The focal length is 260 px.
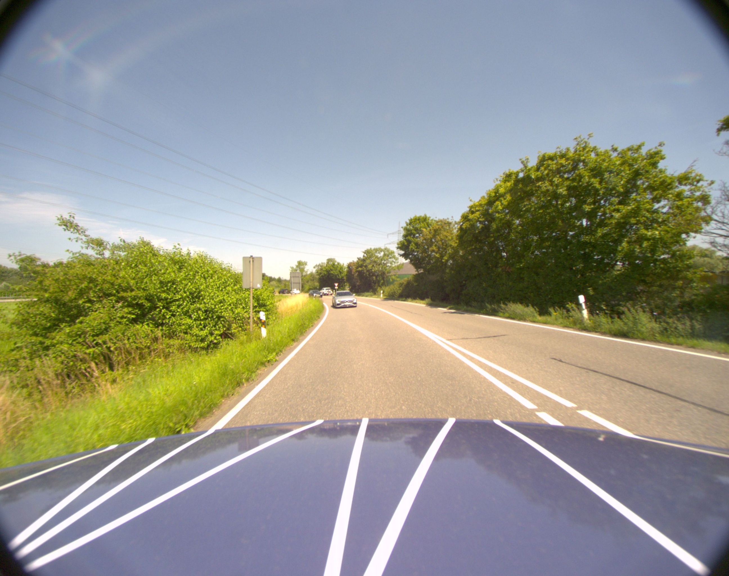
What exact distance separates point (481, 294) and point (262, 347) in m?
13.7

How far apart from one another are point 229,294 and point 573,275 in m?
13.3

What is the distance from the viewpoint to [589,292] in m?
9.16

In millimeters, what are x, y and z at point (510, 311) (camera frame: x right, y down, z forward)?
(5955, 838, 10519)

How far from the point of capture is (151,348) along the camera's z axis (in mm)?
6273

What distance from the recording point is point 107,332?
5234 mm

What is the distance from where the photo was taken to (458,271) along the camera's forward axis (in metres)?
20.1

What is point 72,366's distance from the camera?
5.08 m

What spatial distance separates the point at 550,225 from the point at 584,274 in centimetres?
230

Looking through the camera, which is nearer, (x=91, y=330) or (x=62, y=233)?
(x=91, y=330)

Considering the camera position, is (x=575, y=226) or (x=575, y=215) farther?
(x=575, y=226)

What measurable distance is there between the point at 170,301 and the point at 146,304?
52 centimetres

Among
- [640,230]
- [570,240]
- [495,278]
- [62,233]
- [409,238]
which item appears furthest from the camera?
[409,238]

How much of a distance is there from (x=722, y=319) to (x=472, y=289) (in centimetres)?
1185

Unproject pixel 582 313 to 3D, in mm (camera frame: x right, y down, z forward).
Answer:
(6557, 673, 7735)

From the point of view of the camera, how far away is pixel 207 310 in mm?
7815

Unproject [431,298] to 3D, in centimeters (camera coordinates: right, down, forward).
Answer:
(631, 71, 2456)

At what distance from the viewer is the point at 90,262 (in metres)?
6.35

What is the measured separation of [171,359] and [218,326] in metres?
2.17

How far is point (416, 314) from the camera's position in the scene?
15124 millimetres

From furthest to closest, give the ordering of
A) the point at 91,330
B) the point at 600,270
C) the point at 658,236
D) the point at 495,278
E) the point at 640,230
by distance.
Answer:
the point at 495,278 → the point at 600,270 → the point at 640,230 → the point at 658,236 → the point at 91,330

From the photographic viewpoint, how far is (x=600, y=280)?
9268mm

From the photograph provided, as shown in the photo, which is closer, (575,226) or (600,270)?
(600,270)
